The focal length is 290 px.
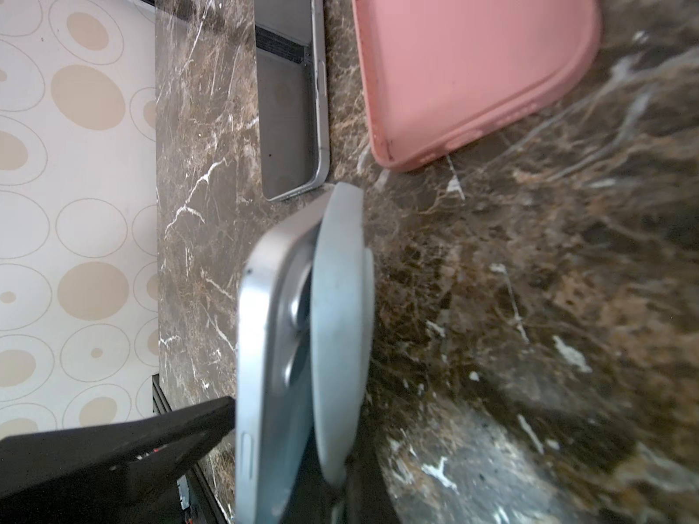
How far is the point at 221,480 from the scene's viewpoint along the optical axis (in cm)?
30.3

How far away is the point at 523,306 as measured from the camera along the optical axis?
0.303ft

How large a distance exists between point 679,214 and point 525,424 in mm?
65

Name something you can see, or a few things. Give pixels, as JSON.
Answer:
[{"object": "phone case", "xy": [340, 294]}]

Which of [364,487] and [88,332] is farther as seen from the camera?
[88,332]

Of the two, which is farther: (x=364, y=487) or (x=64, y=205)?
(x=64, y=205)

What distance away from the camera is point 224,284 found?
0.285m

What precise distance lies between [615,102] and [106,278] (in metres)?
0.720

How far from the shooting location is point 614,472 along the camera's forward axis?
0.256 ft

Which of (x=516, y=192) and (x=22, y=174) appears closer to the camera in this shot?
(x=516, y=192)

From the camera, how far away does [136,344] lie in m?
0.589

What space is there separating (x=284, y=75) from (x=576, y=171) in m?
0.163

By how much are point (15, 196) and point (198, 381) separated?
45.0 centimetres

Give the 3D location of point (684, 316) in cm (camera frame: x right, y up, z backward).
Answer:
(7.5, -1.1, -6.9)

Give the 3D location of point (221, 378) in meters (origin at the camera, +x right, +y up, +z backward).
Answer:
(-0.131, -0.111, -0.296)

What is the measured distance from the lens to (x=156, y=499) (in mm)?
127

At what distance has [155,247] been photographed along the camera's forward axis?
603 mm

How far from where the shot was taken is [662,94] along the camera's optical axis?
2.76 inches
